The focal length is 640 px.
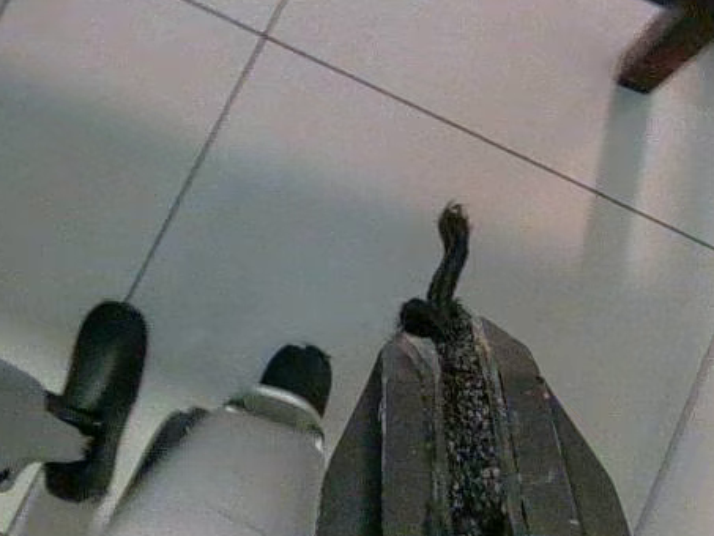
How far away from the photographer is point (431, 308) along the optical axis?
0.103 metres

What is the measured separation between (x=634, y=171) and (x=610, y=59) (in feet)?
0.443

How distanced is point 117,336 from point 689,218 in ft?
2.088

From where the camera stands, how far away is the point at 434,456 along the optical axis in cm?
7.4

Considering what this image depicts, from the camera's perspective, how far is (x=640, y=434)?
0.680 m

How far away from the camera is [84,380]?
0.645m

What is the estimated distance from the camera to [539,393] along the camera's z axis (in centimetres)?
8.3

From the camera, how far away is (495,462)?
0.073 metres

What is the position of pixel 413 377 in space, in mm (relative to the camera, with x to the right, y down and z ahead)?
(8, 15, 86)

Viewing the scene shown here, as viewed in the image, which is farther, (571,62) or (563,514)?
(571,62)

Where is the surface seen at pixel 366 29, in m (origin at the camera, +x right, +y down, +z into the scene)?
(0.011, -0.278, 0.737)

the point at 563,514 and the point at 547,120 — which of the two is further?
the point at 547,120

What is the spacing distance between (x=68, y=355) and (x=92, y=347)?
0.043 meters

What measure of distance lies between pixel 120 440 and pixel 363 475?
659 millimetres

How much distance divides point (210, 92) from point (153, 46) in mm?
89

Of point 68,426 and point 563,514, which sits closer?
point 563,514

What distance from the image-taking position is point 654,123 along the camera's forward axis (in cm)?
71.4

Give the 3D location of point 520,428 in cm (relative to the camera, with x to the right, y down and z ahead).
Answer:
(2.0, 1.9, 7.7)

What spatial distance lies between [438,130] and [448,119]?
0.016 metres

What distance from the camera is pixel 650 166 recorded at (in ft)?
2.335

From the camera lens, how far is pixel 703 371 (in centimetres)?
69.2
